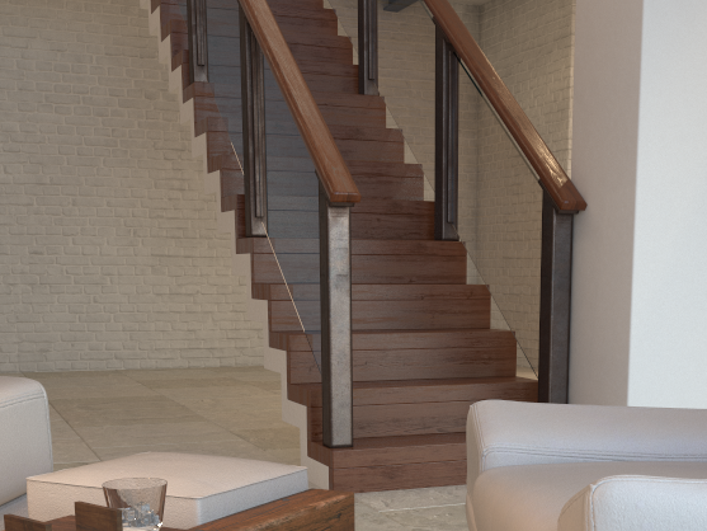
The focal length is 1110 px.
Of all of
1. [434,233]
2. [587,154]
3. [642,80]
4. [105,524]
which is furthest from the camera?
[434,233]

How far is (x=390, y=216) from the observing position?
5317mm

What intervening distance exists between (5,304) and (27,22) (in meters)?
2.06

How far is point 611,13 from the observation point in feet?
13.5

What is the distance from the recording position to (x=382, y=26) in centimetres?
601

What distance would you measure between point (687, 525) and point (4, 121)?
8225 millimetres

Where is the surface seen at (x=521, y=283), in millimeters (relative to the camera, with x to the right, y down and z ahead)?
(682, 72, 4562)

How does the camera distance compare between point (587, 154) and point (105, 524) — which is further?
point (587, 154)

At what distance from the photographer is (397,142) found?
587 cm

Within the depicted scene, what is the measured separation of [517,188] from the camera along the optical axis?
15.1ft

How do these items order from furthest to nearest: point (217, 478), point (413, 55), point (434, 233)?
point (413, 55) > point (434, 233) > point (217, 478)

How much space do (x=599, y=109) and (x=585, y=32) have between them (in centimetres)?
30

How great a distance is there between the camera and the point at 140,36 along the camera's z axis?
9.20 metres

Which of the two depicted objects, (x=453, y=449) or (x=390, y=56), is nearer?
(x=453, y=449)

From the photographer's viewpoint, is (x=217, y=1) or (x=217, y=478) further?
(x=217, y=1)

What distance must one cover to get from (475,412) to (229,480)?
1.73 feet

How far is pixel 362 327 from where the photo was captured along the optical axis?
4731 mm

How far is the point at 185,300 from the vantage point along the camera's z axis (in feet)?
30.4

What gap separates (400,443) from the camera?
4.05 meters

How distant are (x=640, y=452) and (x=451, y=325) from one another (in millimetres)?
2765

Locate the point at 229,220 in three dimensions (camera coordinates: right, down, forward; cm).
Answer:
(-56, -19, 521)

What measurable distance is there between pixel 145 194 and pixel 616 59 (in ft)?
18.8

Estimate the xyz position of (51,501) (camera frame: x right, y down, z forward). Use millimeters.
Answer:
(-557, 430, 2044)
